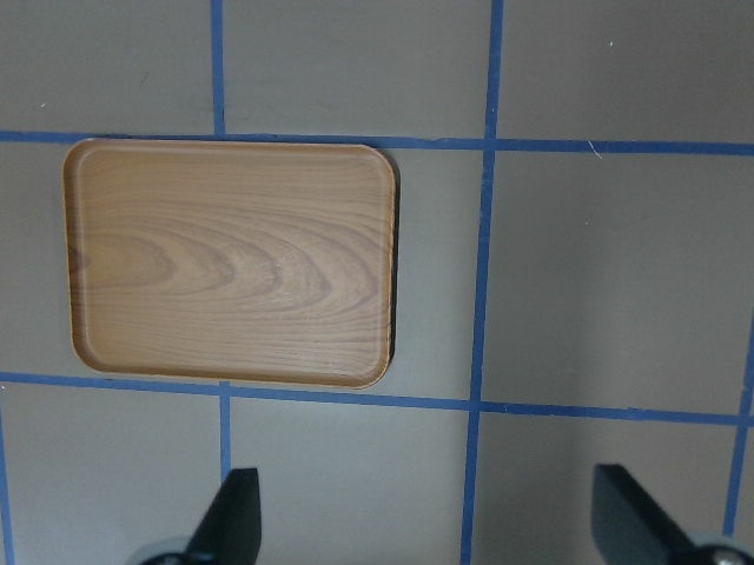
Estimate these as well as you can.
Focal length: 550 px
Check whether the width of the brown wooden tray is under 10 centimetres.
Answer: No
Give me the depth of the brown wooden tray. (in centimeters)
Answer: Roughly 50.8 centimetres from the viewpoint.
